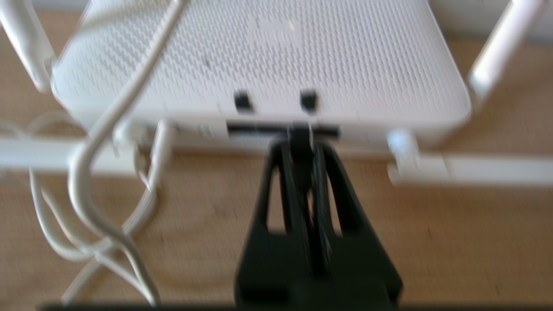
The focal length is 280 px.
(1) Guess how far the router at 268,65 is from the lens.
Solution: 14 centimeters
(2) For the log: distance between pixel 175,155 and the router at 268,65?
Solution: 7 centimeters
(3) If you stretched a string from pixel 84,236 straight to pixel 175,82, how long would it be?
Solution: 8 centimeters
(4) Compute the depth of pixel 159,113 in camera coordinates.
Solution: 12 centimeters
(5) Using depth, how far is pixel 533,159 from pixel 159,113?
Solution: 18 centimeters
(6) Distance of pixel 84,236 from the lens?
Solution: 13 centimeters
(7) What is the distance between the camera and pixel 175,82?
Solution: 13 centimeters
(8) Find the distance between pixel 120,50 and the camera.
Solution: 14 centimeters
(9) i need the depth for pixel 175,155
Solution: 15 centimeters
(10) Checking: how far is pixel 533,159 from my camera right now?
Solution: 14 centimeters
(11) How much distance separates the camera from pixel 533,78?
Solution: 20 centimeters
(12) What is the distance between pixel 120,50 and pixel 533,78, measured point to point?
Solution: 26 centimeters
